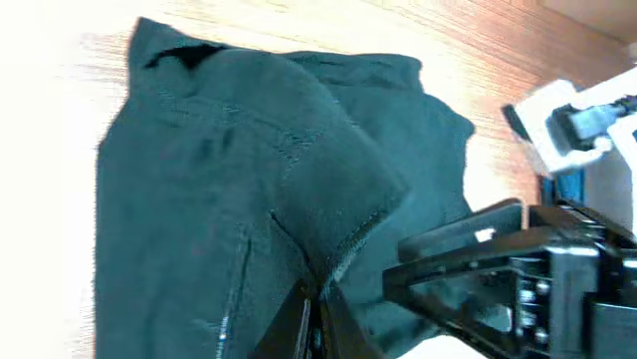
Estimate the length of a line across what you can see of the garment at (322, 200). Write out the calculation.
Physical span ≈ 36.3 cm
Opposite edges: (98, 187), (467, 210)
Span in the image = sqrt((467 - 98)^2 + (210 - 187)^2) = 370 px
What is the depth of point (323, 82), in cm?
31.8
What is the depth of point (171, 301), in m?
0.236
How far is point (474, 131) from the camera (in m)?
0.408
